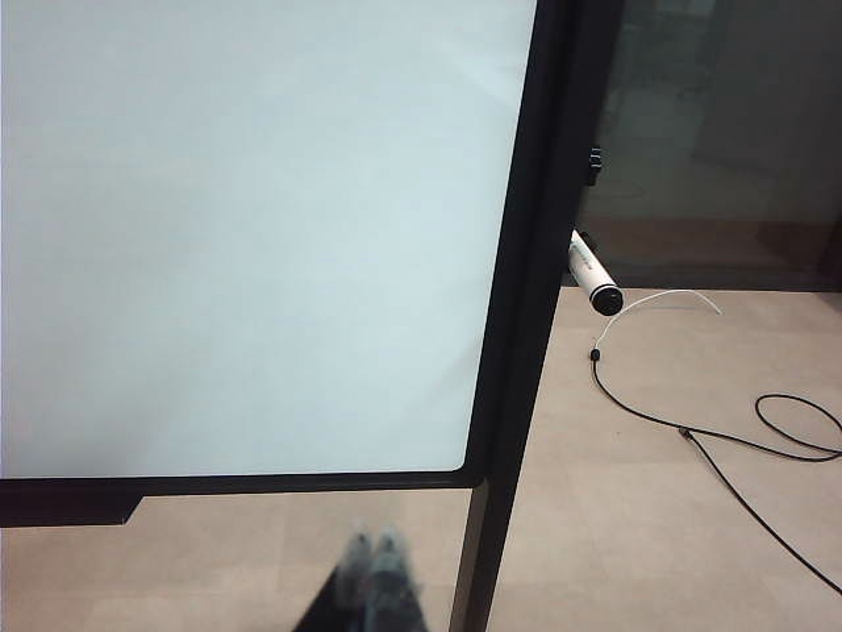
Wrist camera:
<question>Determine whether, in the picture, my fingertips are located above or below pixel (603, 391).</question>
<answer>The fingertips appear below pixel (603, 391) in the picture.</answer>
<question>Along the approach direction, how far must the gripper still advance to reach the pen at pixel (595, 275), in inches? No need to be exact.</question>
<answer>Roughly 8 inches.</answer>
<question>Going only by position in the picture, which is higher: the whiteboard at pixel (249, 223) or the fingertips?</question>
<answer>In the picture, the whiteboard at pixel (249, 223) appears higher than the fingertips.</answer>
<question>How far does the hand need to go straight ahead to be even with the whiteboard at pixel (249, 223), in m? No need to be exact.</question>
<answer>Roughly 0.23 metres ahead of the tips.</answer>
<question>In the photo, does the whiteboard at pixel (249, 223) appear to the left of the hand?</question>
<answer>Yes</answer>
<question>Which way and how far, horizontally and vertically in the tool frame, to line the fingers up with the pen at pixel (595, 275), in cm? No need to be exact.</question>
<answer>Move the gripper 9 centimetres to the right and 6 centimetres down.</answer>
